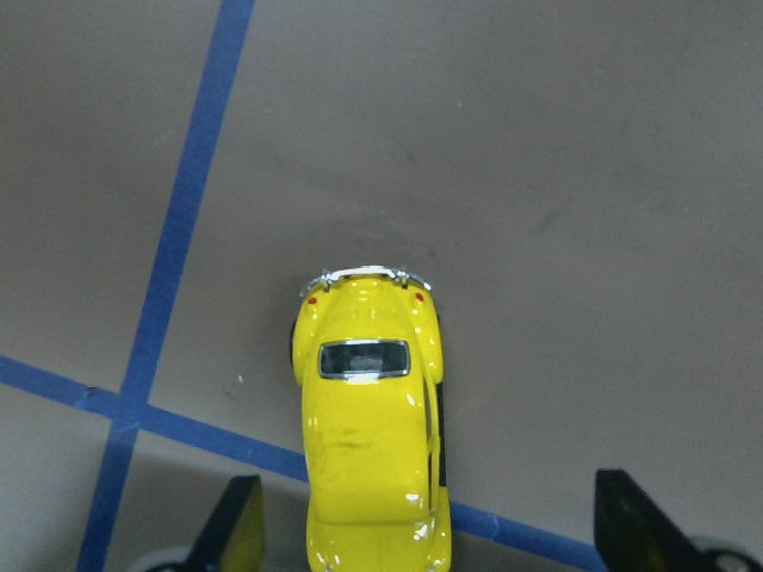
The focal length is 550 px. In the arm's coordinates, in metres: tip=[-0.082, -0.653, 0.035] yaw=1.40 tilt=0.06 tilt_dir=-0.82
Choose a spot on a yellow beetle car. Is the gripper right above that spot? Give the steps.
Yellow beetle car: pixel (366, 350)
Spot straight below the gripper: (426, 489)
Error right in the picture ≈ -0.016 m
Error up in the picture ≈ 0.040 m
Picture right, in the arm's axes = (cos(yaw), sin(yaw)) = (cos(1.40), sin(1.40)) = (0.170, 0.985)
Picture up, in the arm's axes = (-sin(yaw), cos(yaw)) = (-0.985, 0.170)
Move = error right · picture right + error up · picture up = -0.016 · (0.170, 0.985) + 0.040 · (-0.985, 0.170) = (-0.042, -0.009) m
Goal = tip + move = (-0.082, -0.653) + (-0.042, -0.009) = (-0.124, -0.662) m
Length of the move = √((-0.042)² + (-0.009)²) = 0.043 m
Lined up (within 0.02 m)? 0.043 ≥ 0.02, so no
